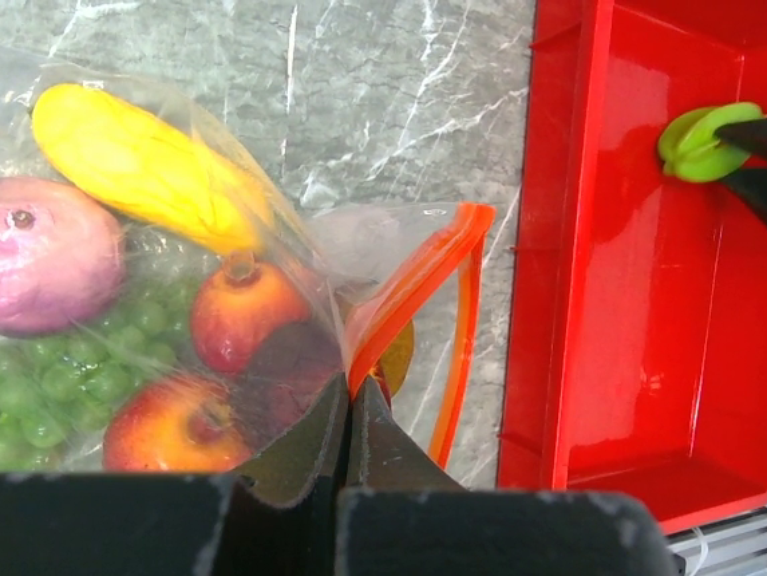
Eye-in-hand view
(1) Which one's further back, the yellow fruit at (122, 154) or the red tray at (657, 308)?
Solution: The red tray.
(2) In the actual world, the yellow fruit at (122, 154) is how far from the red tray at (657, 308)?
Solution: About 18.0 inches.
(3) Give me the width of the yellow fruit at (122, 154), please.
Solution: About 1.8 inches.
